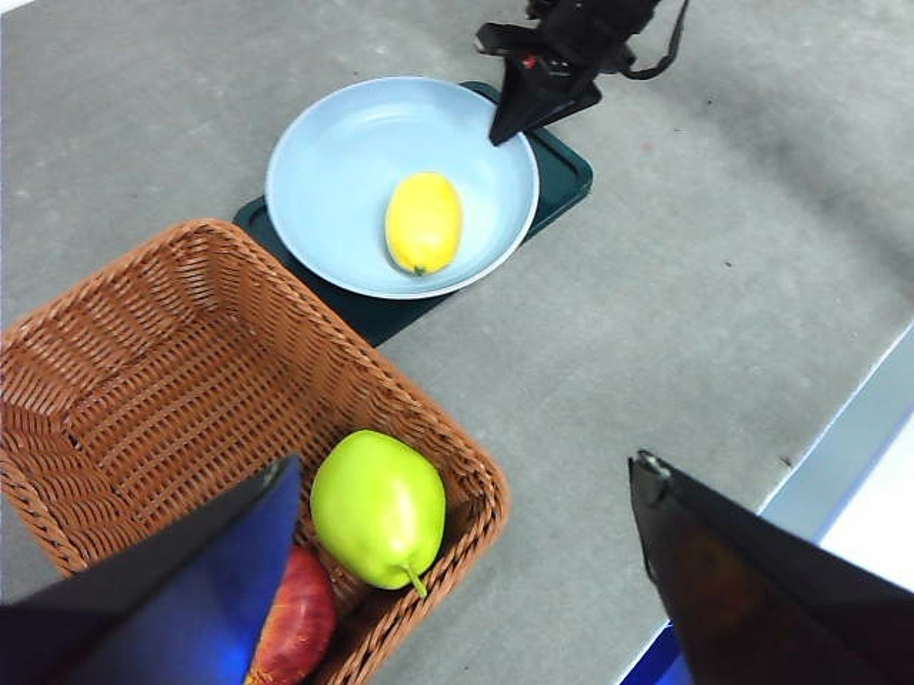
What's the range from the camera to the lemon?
47.1 centimeters
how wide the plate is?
20.7 centimeters
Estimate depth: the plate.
55.6 centimeters
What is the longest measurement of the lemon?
8.1 centimeters
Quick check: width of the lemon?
5.5 centimeters
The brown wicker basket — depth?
44.5 centimeters
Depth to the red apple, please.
32.5 centimeters
